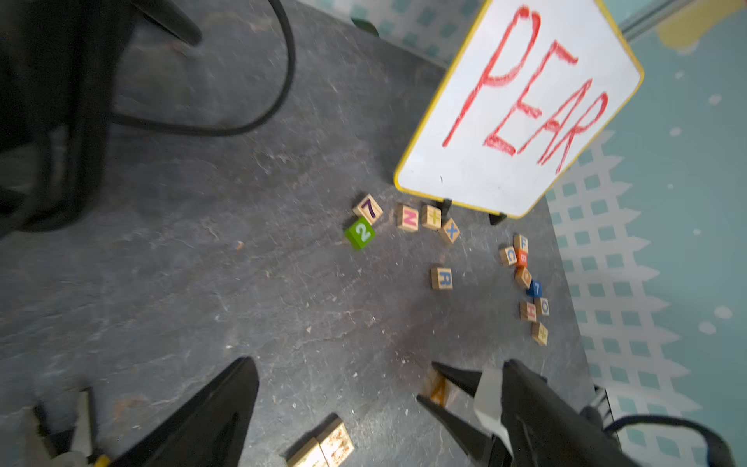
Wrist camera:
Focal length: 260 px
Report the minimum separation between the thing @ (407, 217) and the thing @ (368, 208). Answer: Roughly 35 mm
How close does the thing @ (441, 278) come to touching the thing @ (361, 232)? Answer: Roughly 116 mm
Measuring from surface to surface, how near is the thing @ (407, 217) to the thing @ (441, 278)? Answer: Roughly 62 mm
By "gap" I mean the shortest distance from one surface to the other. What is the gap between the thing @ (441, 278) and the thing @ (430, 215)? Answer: Roughly 59 mm
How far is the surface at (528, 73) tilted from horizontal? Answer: Roughly 55 degrees
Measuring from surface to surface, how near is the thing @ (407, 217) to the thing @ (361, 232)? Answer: Roughly 51 mm
